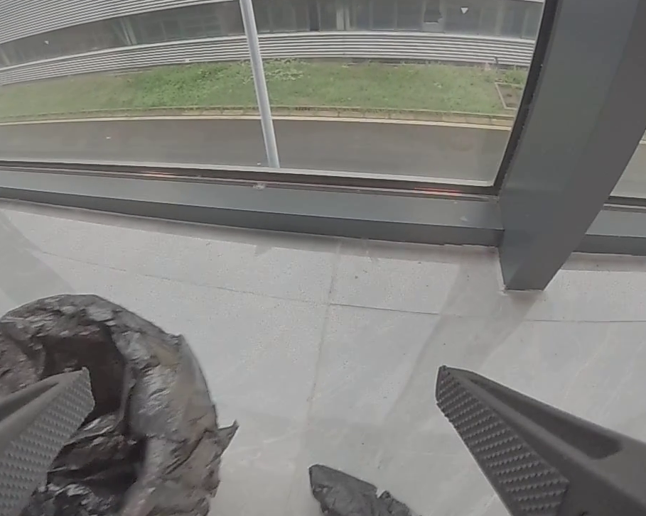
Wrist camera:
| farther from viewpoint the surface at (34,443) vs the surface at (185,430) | The surface at (185,430). |
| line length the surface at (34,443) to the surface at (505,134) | 23.9in. |
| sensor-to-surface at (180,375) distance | 10.0in. |
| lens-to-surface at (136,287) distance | 22.3in. |
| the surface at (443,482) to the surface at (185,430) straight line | 13.0in. |
